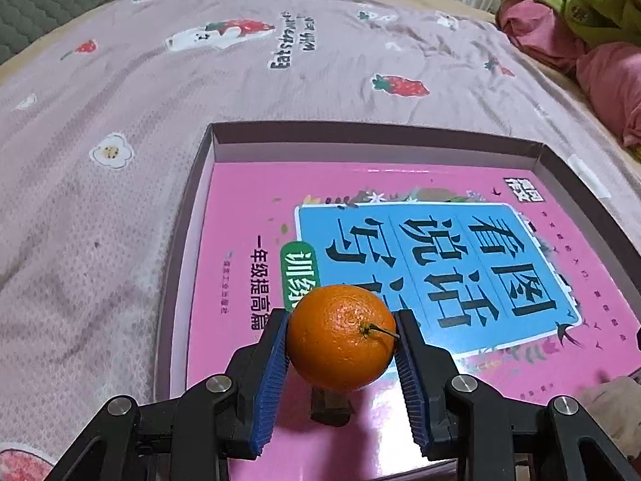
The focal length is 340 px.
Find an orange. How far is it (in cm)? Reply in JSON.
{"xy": [340, 338], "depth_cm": 9.9}
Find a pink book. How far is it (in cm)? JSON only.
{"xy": [462, 238], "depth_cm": 21.3}
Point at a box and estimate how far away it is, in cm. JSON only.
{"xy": [379, 136], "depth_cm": 25.6}
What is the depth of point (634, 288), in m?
0.187
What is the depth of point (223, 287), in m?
0.164
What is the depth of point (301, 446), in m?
0.116
